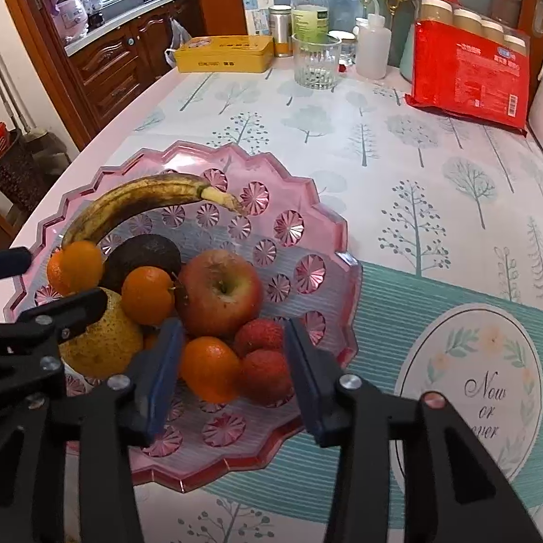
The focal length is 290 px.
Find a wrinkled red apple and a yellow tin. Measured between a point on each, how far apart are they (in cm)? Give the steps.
Wrinkled red apple: at (222, 286), depth ~ 19.7 cm
Yellow tin: at (214, 54), depth ~ 46.9 cm
Gap in the image plane ~ 39.7 cm
Depth gap = 46.9 - 19.7 = 27.2 cm
Straight-line distance = sqrt(gap in the image plane**2 + depth gap**2) = sqrt(39.7**2 + 27.2**2) = 48.1 cm
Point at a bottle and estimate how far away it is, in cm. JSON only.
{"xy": [375, 38], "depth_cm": 37.9}
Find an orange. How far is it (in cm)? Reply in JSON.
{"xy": [209, 368], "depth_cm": 16.7}
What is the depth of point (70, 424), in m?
0.061
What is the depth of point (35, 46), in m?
0.704
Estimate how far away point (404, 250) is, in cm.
25.6
